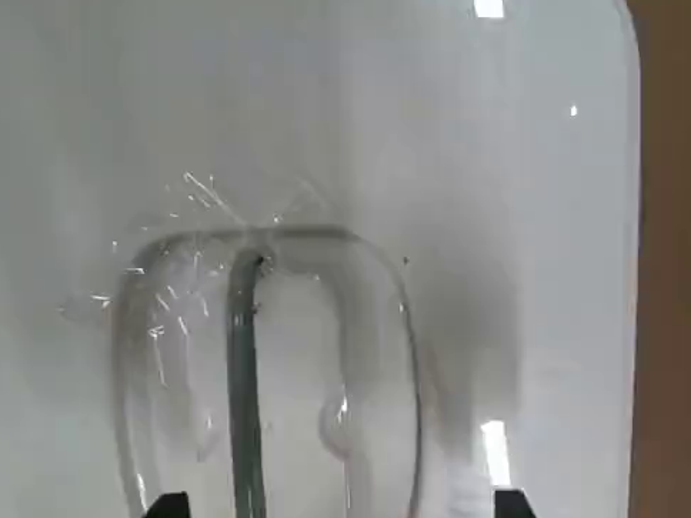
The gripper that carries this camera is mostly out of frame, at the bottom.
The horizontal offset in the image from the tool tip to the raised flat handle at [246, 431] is 3 cm left.
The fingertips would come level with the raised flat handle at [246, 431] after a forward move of 2 cm.
